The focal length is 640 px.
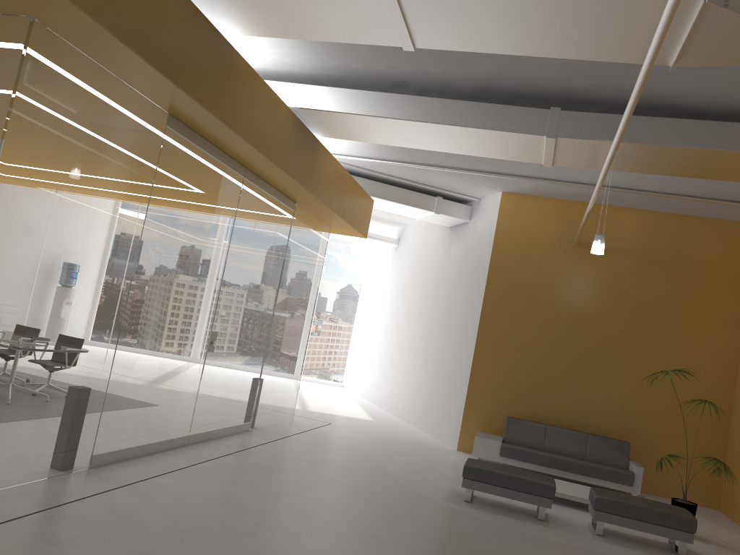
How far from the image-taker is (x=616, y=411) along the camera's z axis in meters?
10.3

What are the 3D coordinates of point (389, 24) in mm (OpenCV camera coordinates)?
(161, -2047, 5178)

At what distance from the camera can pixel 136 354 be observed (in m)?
6.08

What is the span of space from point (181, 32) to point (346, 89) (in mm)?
2566

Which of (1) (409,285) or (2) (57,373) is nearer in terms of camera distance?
(2) (57,373)

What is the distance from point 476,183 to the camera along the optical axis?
10937 mm

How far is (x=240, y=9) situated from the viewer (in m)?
5.41

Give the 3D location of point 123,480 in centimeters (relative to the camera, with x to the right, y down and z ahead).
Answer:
(-212, 174, 551)

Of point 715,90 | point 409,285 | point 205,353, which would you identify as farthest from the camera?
point 409,285

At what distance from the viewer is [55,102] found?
4608 millimetres

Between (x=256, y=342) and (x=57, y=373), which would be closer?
(x=57, y=373)

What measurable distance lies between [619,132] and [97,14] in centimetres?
423

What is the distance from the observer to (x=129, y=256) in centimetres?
573

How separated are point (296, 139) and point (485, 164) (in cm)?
339

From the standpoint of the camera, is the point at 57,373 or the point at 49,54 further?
the point at 57,373

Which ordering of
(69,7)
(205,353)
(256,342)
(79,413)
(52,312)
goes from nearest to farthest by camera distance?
(69,7)
(52,312)
(79,413)
(205,353)
(256,342)

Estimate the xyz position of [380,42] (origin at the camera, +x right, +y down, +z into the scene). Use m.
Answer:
(0.09, -2.03, 5.54)

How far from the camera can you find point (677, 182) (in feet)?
29.3

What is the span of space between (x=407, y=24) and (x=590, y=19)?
1.41 m

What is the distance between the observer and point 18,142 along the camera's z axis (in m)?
4.35

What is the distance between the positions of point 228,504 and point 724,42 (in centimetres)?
521

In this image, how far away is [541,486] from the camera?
6.95 m

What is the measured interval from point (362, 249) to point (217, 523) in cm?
1424
